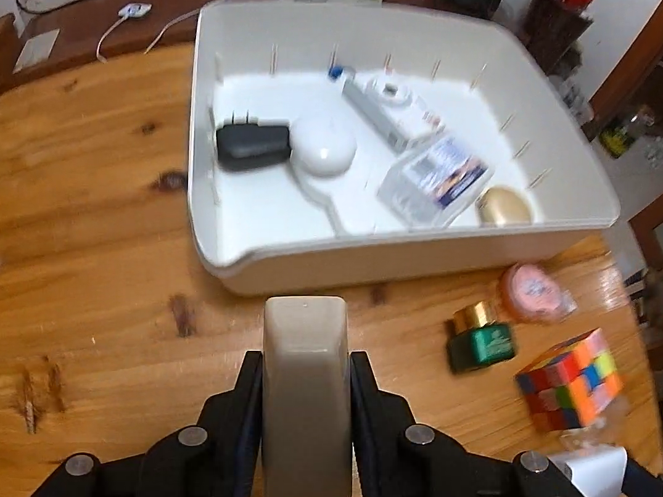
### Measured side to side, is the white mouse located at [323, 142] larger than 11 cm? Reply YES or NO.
NO.

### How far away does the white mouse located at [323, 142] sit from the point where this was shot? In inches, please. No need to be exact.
Looks like 10 in.

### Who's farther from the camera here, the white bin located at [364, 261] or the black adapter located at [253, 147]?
Looks like the black adapter.

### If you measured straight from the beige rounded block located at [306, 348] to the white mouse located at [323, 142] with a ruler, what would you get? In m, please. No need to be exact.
My estimate is 0.20 m.

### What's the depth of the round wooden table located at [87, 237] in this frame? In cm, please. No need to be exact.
26 cm or so.

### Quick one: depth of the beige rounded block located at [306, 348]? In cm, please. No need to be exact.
9 cm, roughly.

